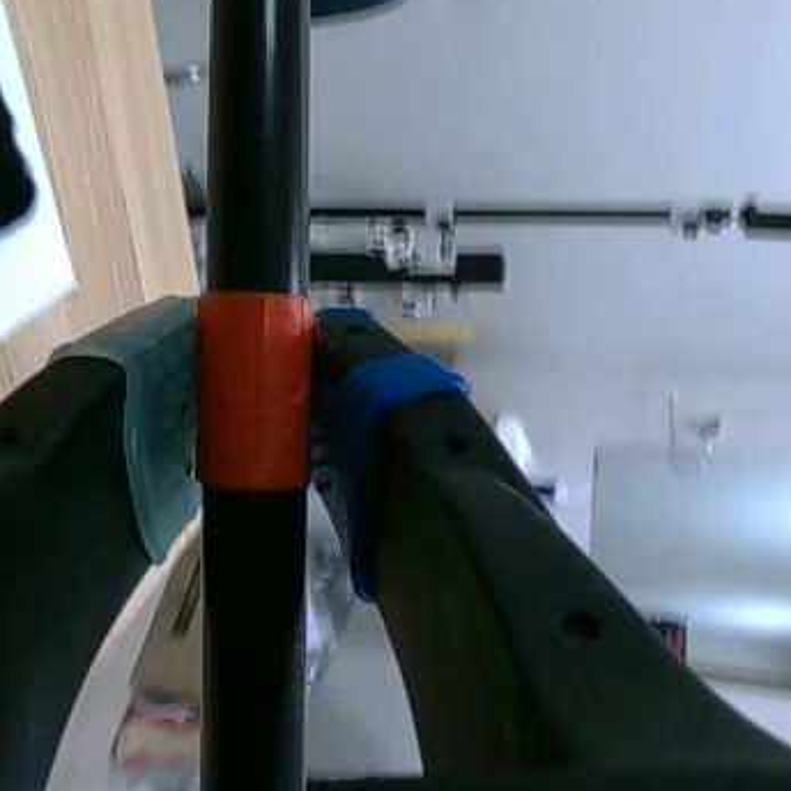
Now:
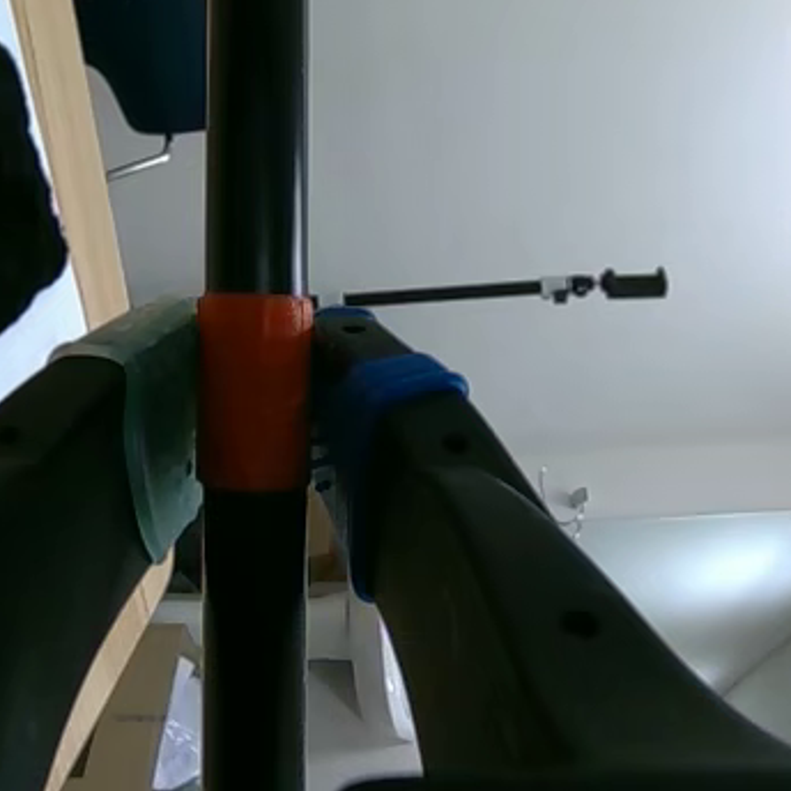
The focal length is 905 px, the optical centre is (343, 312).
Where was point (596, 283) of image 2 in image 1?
[733, 218]
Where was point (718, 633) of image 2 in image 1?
out of view
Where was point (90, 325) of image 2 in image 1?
[134, 242]
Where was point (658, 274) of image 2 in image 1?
out of view
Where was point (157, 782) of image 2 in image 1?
hidden
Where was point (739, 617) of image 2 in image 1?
out of view
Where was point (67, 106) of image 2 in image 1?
[119, 6]
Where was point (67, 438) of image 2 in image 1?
on the gripper
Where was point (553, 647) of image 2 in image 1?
on the gripper
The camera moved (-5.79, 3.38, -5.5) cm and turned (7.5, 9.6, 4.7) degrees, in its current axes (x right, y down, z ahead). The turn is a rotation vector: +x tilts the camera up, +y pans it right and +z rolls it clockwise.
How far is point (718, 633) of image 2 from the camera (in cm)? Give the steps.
Same point in image 1: out of view, so can't triangulate
Estimated depth ≈ 251.8 cm
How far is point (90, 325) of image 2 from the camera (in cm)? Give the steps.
Same point in image 1: (134, 242)
Lens distortion: small
Corrected for the turn = (134, 242) rotated by (-7.5, -9.6, -4.7) degrees = (-34, 385)
Parallax in x = -34 - 90 = -124 px
Pixels from centre = -34 - 343 = -377 px
Depth = (focal length * move right - pixels from centre * move ahead) / parallax = (905 * (-5.79) - (-377) * (-5.5)) / (-124) = (-5239.95 - 2073.5) / (-124) = -7313.45 / (-124) = 59.0 cm
